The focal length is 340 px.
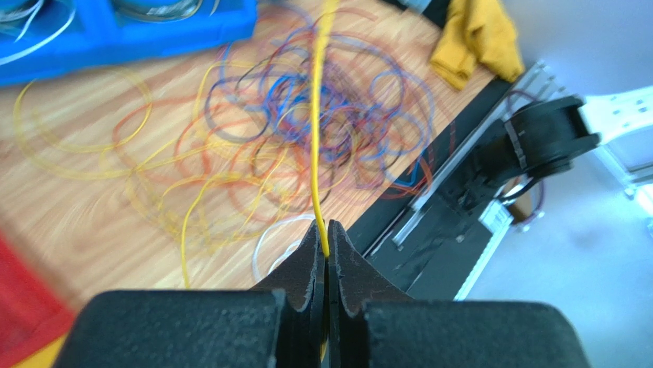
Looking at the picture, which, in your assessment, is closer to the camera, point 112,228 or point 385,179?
point 112,228

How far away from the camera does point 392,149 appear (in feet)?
1.51

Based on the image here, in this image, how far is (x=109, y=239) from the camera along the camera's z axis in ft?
1.03

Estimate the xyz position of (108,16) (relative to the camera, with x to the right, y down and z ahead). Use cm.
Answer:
(-19.3, -14.8, 30.0)

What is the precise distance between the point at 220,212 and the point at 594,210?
61.9cm

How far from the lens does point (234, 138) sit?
0.39 m

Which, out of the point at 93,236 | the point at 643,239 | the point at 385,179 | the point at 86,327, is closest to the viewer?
the point at 86,327

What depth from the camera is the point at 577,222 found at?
21.82 inches

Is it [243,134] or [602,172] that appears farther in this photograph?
[602,172]

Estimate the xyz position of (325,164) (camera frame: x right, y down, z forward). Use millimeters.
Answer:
(-1, -24, 418)

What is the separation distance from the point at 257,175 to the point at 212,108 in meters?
0.09

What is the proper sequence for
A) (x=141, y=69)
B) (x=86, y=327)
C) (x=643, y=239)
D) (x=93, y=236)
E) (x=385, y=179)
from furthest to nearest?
(x=643, y=239), (x=385, y=179), (x=141, y=69), (x=93, y=236), (x=86, y=327)

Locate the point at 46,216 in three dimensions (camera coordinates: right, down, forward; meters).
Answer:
(-0.249, 0.029, 0.301)

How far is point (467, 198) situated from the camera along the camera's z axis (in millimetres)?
469

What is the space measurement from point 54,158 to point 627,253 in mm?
829

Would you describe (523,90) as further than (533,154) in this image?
Yes

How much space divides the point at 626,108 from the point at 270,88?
0.41m

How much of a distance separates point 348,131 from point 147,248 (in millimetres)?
264

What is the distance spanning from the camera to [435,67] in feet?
1.78

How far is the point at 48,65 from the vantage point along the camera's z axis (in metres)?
0.30

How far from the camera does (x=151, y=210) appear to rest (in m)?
0.33

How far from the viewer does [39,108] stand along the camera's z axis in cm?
32.5

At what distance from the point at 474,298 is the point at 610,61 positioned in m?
0.51
